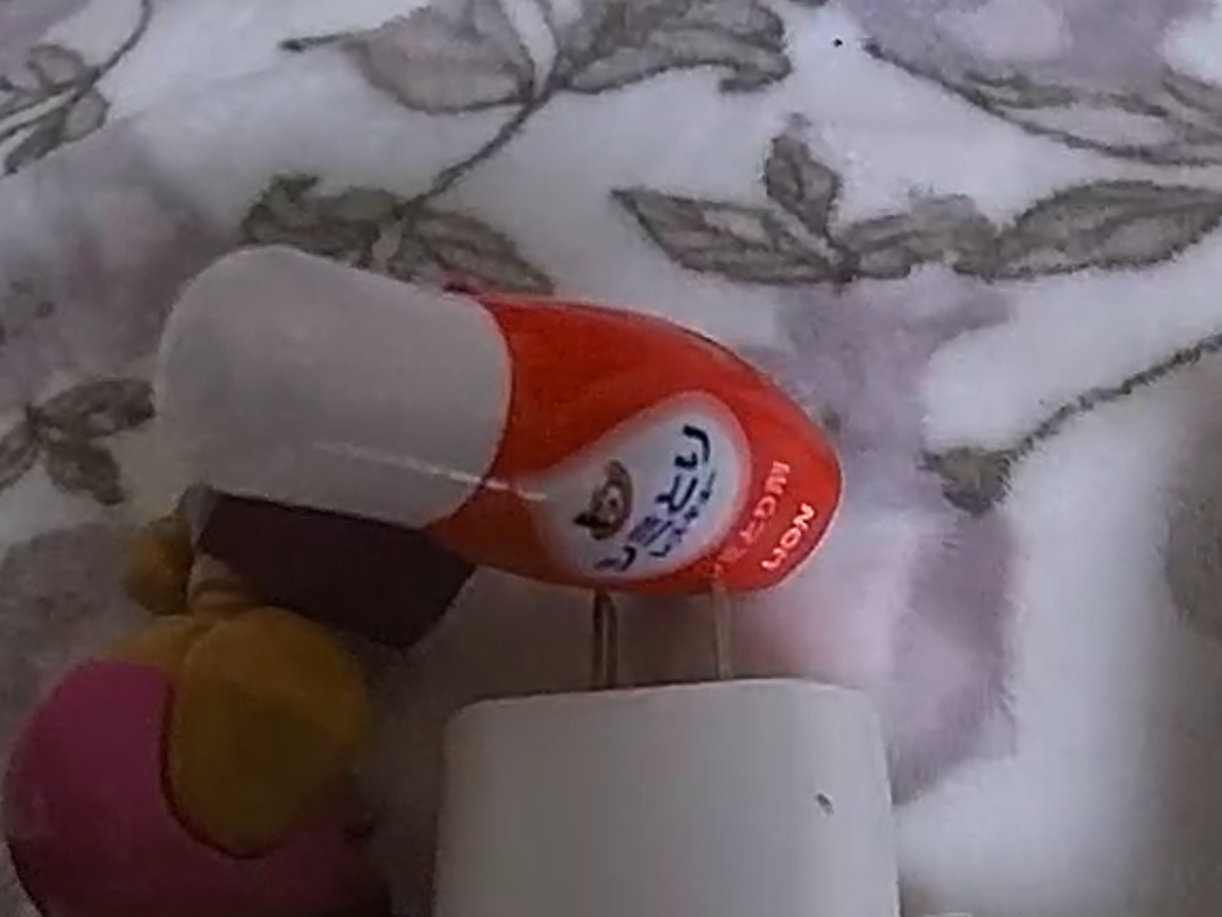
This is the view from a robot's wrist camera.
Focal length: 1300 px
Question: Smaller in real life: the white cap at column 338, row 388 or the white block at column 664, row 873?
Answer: the white cap

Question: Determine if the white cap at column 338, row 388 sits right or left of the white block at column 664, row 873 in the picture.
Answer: left

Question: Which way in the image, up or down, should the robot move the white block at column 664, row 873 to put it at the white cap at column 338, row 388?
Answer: up

